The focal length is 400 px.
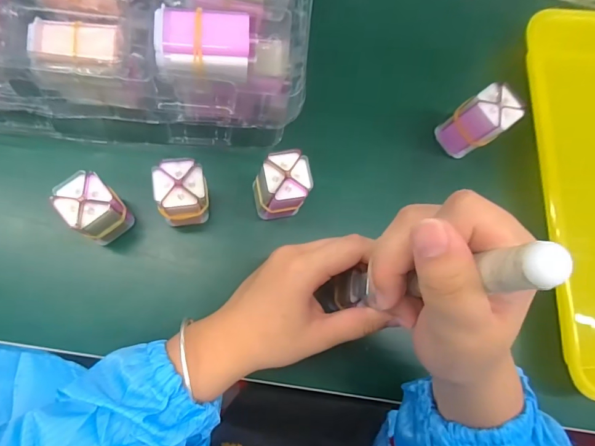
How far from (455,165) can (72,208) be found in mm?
318

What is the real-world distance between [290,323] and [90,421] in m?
0.136

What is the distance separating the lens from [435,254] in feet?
0.531

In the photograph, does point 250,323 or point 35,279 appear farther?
point 35,279

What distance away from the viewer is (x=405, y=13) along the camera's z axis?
1.295 feet

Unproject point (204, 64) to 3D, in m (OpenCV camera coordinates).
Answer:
(-0.056, -0.093, 0.241)

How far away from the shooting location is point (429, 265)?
0.163 meters

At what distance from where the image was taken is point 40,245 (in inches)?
11.56

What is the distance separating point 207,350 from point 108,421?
0.237 ft

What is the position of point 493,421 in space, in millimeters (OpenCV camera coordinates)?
(107, 111, 220)

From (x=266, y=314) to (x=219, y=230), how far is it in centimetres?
10.1

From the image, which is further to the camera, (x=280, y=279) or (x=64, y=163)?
(x=64, y=163)

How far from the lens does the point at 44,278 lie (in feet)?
0.950

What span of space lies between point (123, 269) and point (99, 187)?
7.3 centimetres

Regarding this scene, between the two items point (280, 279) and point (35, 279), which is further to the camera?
point (35, 279)

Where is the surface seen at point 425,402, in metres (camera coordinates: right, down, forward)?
(0.082, 0.117, 0.254)

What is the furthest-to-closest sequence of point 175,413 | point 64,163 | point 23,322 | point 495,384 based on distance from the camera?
point 64,163 > point 23,322 > point 175,413 > point 495,384

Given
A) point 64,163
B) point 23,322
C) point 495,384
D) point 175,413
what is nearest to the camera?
point 495,384

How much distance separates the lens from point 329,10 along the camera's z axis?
14.47 inches

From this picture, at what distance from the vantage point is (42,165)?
1.020 ft

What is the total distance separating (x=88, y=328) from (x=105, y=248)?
0.064m

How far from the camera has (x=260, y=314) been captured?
0.248 m

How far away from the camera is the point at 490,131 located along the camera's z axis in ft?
1.071
